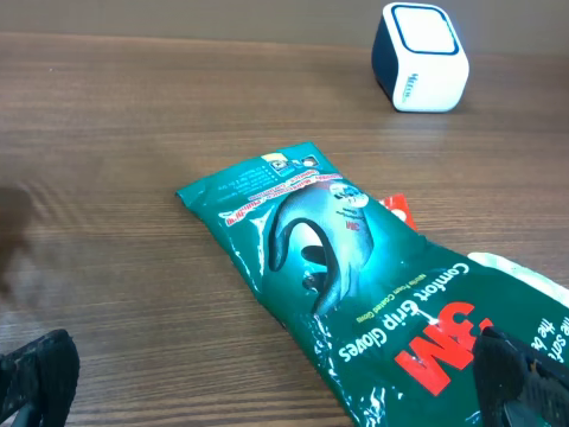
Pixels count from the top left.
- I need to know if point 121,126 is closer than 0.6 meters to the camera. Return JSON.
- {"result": true}
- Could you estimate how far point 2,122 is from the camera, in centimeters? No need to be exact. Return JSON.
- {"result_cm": 37}
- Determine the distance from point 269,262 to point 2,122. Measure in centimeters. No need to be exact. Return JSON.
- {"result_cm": 31}
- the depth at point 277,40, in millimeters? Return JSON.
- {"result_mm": 580}
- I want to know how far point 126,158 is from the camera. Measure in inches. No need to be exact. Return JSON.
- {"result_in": 14}
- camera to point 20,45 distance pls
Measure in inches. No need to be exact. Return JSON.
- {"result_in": 19}
